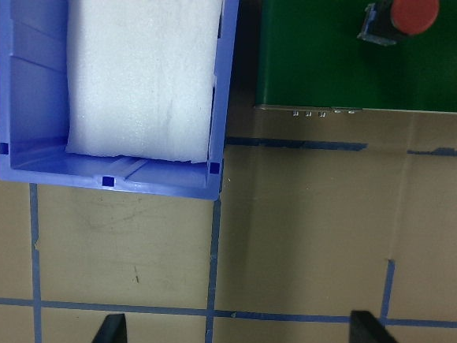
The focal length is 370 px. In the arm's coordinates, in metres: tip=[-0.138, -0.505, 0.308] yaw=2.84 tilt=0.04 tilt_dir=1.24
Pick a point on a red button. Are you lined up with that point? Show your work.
Red button: at (412, 16)
Spot straight below the gripper: (218, 198)
Gap right in the image ≈ 0.160 m
Gap up in the image ≈ 0.175 m
Image right, in the arm's axes = (cos(yaw), sin(yaw)) = (cos(2.84), sin(2.84)) = (-0.955, 0.297)
Image up, in the arm's axes = (-sin(yaw), cos(yaw)) = (-0.297, -0.955)
Move = gap right × image right + gap up × image up = 0.160 × (-0.955, 0.297) + 0.175 × (-0.297, -0.955) = (-0.205, -0.120) m
Target = tip + move = (-0.138, -0.505) + (-0.205, -0.120) = (-0.343, -0.625) m
Distance to move = √((-0.205)² + (-0.120)²) = 0.238 m
Lined up (within 0.02 m)? 0.238 ≥ 0.02, so no
